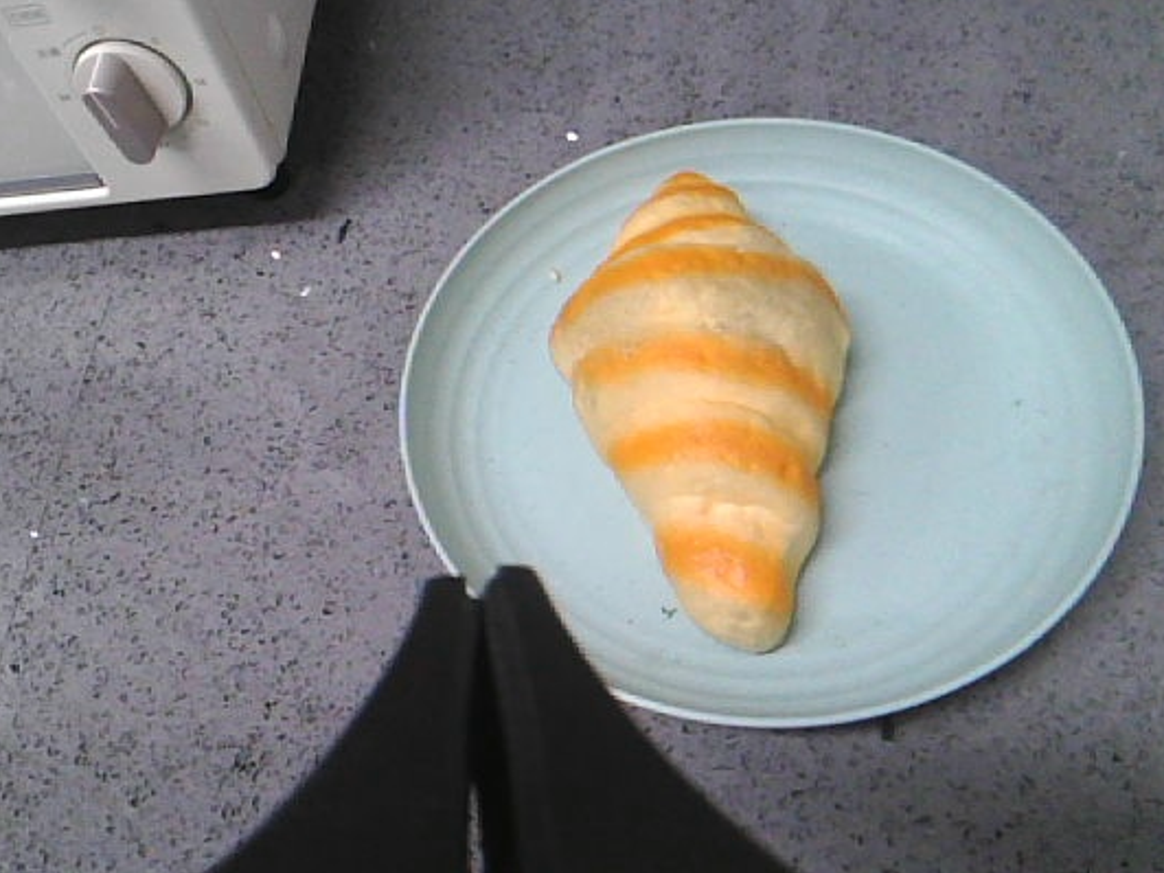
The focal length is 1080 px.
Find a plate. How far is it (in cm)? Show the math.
Pixel: (983, 461)
Edge pixels: (402, 422), (1140, 422)
Span in the image = 1140 - 402 = 738 px
Physical span: about 19.3 cm
Distance from the camera = focal length * physical span / span in the image = 1080 * 19.3 / 738 = 28.2 cm
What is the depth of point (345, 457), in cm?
34.2
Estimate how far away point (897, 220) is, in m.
0.341
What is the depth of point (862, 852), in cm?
25.2
